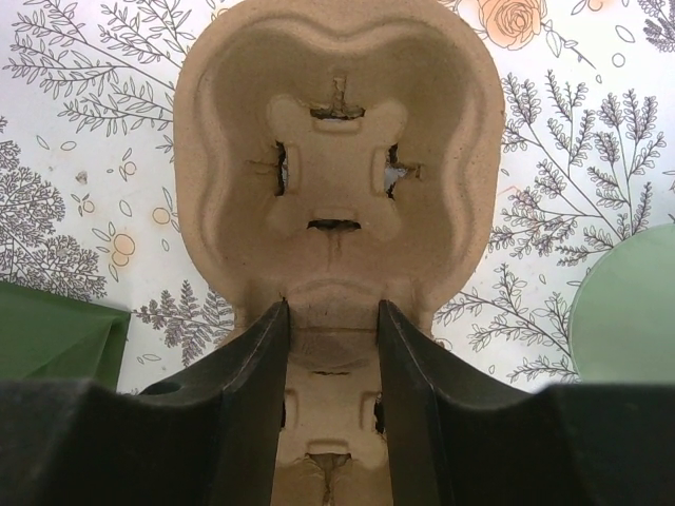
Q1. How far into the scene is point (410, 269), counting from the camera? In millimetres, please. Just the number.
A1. 151

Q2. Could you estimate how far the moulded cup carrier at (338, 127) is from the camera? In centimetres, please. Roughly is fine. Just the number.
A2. 16

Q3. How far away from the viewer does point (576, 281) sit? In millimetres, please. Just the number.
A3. 211

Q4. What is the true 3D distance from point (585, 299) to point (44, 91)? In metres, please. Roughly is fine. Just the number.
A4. 0.28

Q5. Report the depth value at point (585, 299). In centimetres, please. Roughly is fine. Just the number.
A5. 21

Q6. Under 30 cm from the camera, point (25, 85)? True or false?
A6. True

